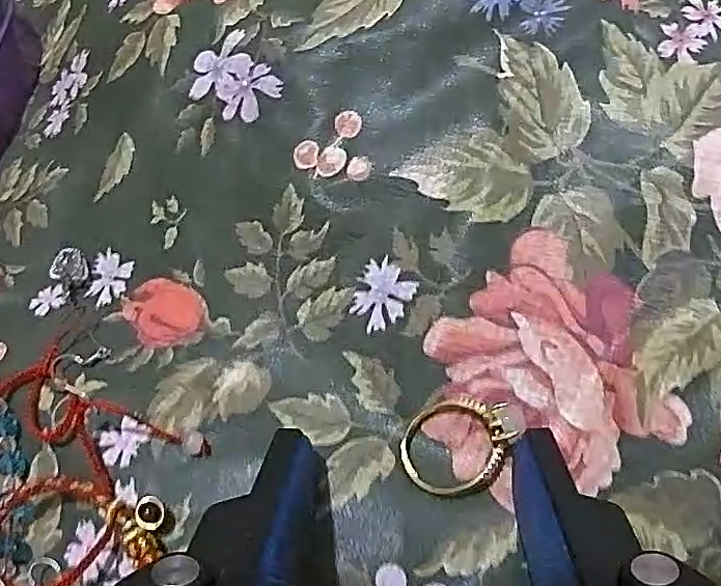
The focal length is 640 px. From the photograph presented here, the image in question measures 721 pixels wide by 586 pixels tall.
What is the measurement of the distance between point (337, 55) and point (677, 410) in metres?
0.11

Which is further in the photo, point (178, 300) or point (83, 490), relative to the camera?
point (178, 300)

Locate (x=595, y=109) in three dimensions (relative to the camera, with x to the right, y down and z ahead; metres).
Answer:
(0.052, -0.041, 0.132)

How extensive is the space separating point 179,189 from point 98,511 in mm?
80

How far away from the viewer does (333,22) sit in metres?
0.15

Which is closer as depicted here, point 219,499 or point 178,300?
point 219,499

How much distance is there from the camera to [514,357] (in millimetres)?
126

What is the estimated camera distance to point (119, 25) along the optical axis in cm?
17.5

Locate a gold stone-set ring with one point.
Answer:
(459, 445)

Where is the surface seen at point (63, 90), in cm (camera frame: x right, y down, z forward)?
(-9.7, -6.5, 18.5)

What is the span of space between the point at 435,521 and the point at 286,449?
1.27 inches

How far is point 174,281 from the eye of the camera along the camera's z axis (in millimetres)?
152

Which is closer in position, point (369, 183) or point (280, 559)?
point (280, 559)

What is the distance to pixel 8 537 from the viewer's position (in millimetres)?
123

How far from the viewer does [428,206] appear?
0.14 metres

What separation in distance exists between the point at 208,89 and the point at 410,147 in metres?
0.06

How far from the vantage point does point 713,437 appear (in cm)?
9.7

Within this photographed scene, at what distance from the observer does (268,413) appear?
13.3 cm
